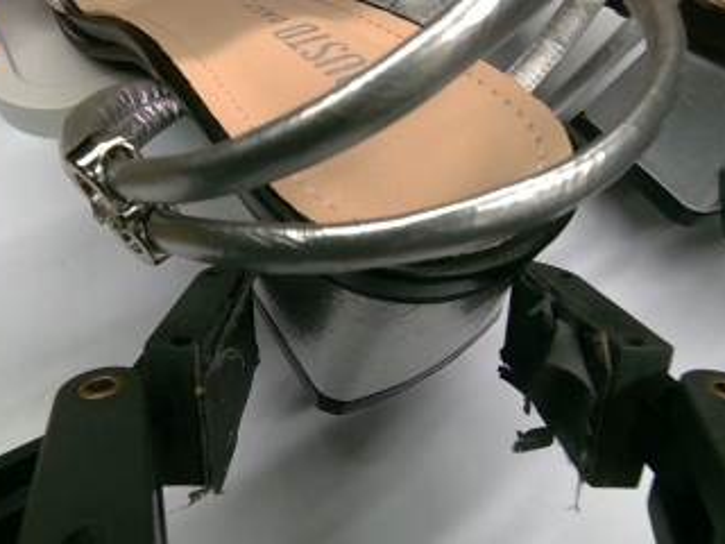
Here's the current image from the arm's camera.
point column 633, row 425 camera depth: 7 cm.
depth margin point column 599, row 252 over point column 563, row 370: 9 cm.
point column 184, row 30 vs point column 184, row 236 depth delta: 3 cm.
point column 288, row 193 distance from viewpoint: 7 cm.
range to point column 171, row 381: 7 cm.
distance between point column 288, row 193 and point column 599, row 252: 13 cm.
